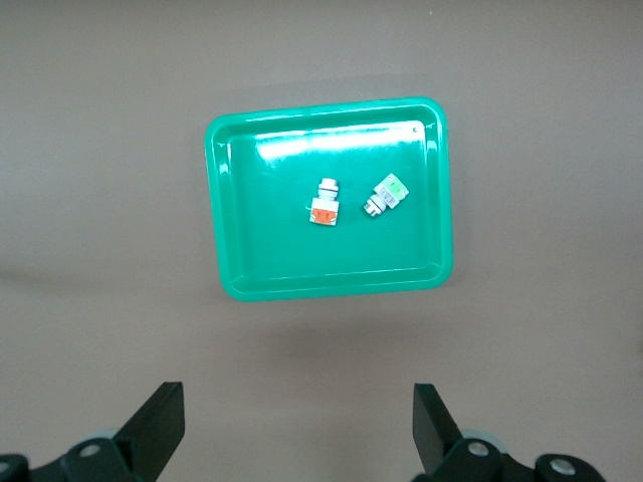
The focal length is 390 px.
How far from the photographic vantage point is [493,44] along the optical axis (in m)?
0.53

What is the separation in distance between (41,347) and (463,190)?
699 millimetres

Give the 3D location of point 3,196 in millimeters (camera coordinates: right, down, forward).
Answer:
(-488, -75, 587)

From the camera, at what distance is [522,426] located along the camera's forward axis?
0.60 meters

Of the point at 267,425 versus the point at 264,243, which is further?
the point at 267,425

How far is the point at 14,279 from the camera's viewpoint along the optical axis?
0.60m

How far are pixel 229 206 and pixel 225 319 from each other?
17.5 cm

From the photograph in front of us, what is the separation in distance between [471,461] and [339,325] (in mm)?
498

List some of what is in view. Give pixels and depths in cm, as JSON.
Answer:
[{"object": "green tray", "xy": [231, 231], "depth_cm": 56.6}]

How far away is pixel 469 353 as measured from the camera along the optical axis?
590 millimetres

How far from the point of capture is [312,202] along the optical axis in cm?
56.8

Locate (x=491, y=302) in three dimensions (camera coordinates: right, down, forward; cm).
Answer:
(24.9, 8.6, 57.8)

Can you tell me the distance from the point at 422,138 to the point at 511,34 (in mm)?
181

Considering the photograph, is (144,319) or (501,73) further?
(144,319)

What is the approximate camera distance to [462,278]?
575 millimetres

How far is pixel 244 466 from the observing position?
631mm

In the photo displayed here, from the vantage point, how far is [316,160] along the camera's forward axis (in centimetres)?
56.1
